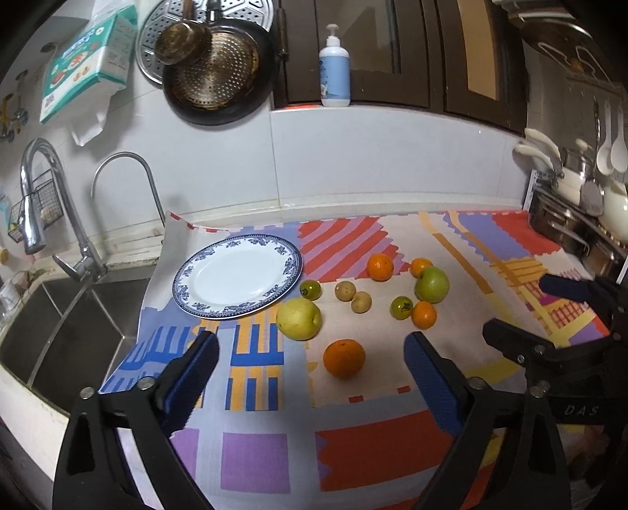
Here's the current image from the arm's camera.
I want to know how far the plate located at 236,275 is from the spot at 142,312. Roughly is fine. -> approx 19 cm
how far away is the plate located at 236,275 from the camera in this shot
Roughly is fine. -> That's 39 cm.
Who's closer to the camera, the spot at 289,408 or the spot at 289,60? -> That's the spot at 289,408.
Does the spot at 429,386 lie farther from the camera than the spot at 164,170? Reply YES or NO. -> NO
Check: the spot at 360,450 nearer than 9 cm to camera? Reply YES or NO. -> NO
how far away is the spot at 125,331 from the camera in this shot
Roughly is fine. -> It's roughly 32 cm from the lens.
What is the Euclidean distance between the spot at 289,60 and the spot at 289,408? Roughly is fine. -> Straight line: 60 cm.
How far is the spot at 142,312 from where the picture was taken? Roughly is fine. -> Around 35 cm.
